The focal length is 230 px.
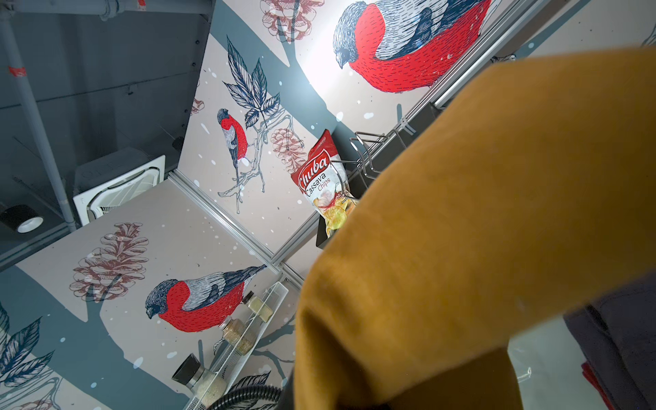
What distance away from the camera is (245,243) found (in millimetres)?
963

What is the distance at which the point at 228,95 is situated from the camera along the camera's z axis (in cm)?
68.1

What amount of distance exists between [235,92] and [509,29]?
64.0 cm

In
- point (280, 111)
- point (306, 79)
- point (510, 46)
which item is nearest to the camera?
point (510, 46)

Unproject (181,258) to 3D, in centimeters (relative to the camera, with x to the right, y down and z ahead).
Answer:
(-52.4, 18.6, 81.8)

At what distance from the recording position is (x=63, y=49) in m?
2.084

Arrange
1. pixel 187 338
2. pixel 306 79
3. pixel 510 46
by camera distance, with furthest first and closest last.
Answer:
pixel 187 338, pixel 306 79, pixel 510 46

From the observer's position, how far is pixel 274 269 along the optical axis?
0.970 m

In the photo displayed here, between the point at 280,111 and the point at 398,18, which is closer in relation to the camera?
the point at 398,18

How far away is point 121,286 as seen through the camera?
2.276 feet

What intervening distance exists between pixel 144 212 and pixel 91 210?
7.916ft

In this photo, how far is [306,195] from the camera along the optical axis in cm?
63.5

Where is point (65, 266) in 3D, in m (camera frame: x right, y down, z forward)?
(-0.746, 0.169, 0.650)

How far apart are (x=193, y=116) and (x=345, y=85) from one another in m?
0.537

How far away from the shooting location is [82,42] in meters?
2.176

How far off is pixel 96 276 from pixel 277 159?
2.029ft

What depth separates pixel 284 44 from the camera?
557mm

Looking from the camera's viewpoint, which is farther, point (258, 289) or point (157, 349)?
point (258, 289)

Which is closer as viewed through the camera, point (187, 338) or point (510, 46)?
point (510, 46)

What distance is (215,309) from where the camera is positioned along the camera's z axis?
0.798m

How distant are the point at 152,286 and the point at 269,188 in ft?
1.544

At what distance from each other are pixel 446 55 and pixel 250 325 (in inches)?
33.19

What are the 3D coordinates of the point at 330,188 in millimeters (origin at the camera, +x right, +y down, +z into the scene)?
(3, -33, 558)
